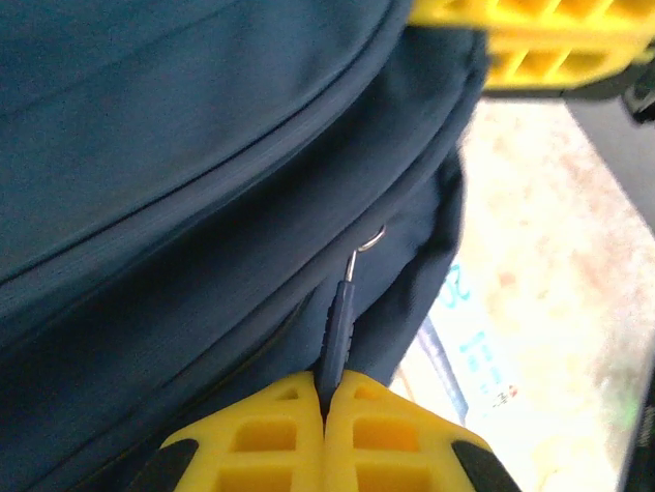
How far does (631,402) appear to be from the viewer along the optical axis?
356 millimetres

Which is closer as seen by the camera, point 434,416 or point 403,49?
point 434,416

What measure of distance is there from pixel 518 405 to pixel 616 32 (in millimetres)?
251

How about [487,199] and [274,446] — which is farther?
[487,199]

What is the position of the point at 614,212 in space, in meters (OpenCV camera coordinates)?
(0.317, -0.037, 0.452)

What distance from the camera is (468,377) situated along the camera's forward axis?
10.15 inches

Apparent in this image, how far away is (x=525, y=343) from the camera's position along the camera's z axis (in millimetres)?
308

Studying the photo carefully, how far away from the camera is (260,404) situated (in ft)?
0.249

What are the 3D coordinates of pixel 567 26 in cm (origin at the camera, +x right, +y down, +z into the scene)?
(5.5, -5.0, 9.4)

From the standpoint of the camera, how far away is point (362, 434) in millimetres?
72

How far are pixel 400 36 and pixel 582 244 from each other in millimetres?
375

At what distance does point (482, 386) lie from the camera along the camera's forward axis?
262 mm

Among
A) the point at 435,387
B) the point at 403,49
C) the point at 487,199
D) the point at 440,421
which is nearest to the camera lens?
the point at 440,421

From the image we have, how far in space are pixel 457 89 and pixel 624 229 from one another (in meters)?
0.464

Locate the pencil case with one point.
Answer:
[229, 189]

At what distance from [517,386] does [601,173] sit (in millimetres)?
311

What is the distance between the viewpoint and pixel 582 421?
0.314 meters

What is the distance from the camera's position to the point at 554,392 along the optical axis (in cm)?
30.7
